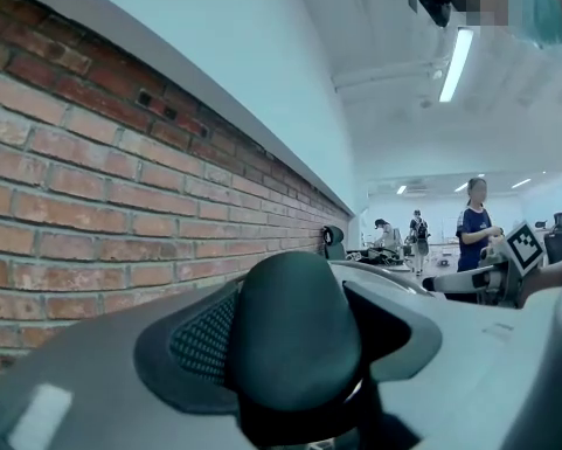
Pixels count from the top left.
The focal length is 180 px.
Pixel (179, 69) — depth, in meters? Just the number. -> 0.270
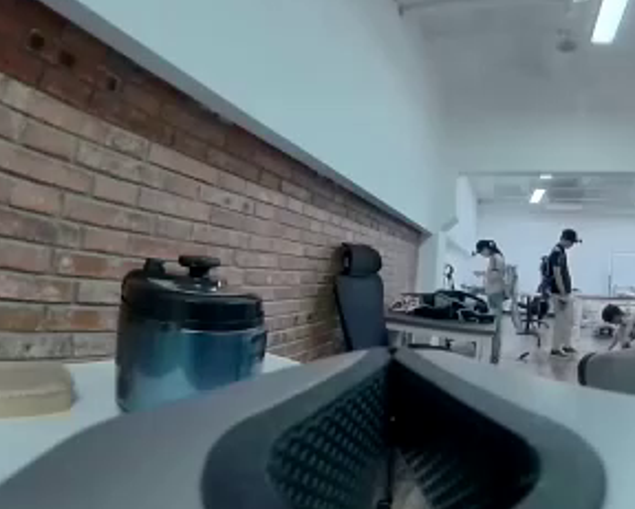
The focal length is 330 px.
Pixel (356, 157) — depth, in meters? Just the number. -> 1.494
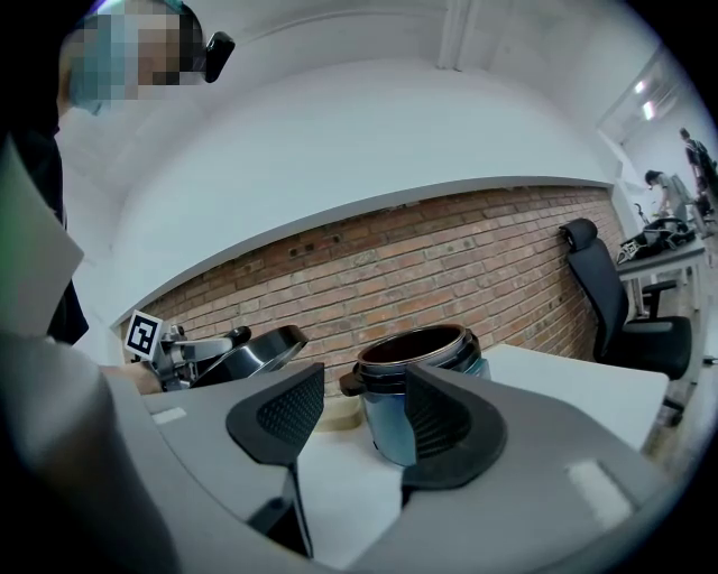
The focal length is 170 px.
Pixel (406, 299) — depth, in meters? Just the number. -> 0.635
